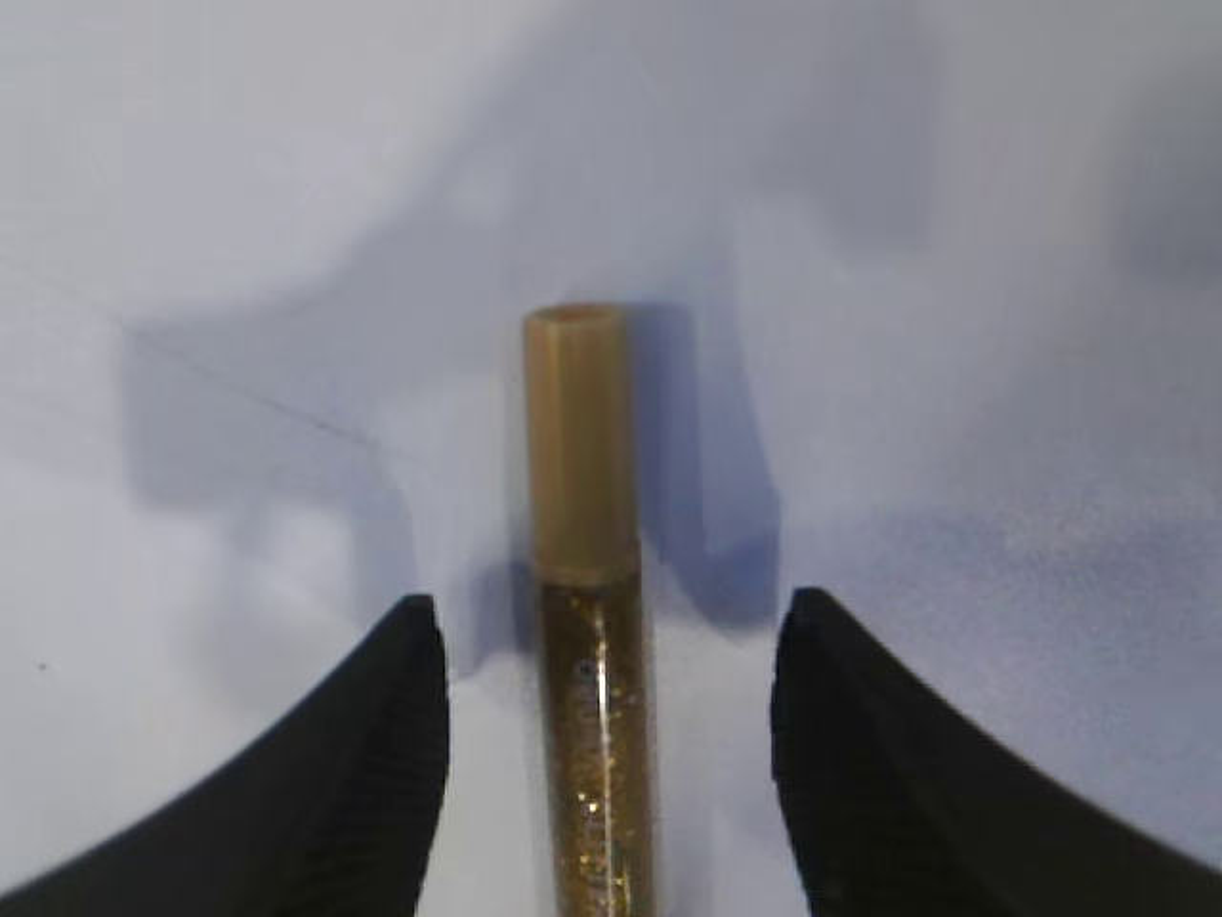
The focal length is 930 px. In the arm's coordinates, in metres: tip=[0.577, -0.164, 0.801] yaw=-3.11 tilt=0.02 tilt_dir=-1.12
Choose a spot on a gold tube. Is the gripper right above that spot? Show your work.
Gold tube: at (594, 652)
Where the gripper would land: (606, 619)
Error right in the picture ≈ -0.001 m
Error up in the picture ≈ -0.001 m
Picture right, in the arm's axes = (cos(yaw), sin(yaw)) = (cos(-3.11), sin(-3.11)) = (-1.000, -0.032)
Picture up, in the arm's axes = (-sin(yaw), cos(yaw)) = (0.032, -1.000)
Move = error right × picture right + error up × picture up = -0.001 × (-1.000, -0.032) + (-0.001) × (0.032, -1.000) = (0.001, 0.001) m
Goal = tip + move = (0.577, -0.164) + (0.001, 0.001) = (0.578, -0.163) m
Length of the move = √(0.001² + 0.001²) = 0.001 m
Lined up (within 0.02 m)? 0.001 < 0.02, so yes
